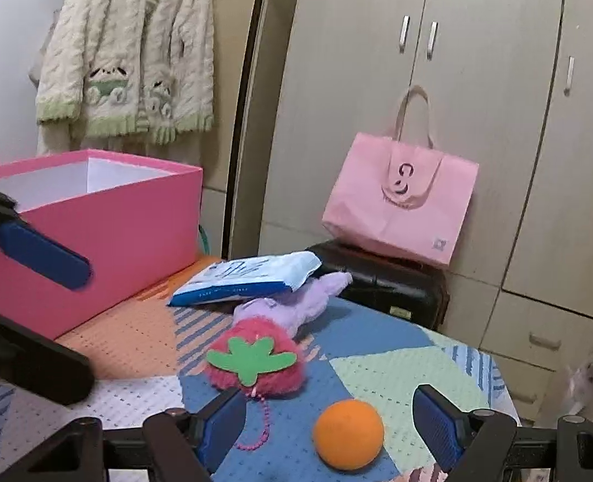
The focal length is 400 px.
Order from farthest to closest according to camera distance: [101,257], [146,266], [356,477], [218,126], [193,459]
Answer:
1. [218,126]
2. [146,266]
3. [101,257]
4. [356,477]
5. [193,459]

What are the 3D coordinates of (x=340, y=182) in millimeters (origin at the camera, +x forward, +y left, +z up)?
(977, -103, 140)

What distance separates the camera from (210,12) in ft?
3.741

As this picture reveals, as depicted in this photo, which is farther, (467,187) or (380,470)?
(467,187)

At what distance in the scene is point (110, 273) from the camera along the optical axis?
0.337m

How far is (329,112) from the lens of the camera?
1.065 m

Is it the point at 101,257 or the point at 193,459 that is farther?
the point at 101,257

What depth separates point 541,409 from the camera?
97.2 cm

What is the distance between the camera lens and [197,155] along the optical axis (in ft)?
4.418

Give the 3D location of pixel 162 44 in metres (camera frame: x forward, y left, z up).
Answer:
(1.073, 0.400, 0.592)

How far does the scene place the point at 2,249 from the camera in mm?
168

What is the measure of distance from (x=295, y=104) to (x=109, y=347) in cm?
93.8

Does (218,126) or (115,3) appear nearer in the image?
(115,3)

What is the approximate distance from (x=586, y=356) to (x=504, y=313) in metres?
0.291

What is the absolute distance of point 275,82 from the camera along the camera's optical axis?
1341 millimetres

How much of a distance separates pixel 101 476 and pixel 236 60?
1.361 m

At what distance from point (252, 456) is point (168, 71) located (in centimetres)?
117.8

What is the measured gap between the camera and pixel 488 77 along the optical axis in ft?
2.891

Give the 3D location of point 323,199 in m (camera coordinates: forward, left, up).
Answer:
(1.125, -0.073, 0.115)

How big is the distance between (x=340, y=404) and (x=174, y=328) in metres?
0.172

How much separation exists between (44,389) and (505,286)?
1076mm

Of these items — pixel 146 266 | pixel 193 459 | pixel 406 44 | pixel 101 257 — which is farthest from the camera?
pixel 406 44

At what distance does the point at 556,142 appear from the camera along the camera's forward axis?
84.7 centimetres
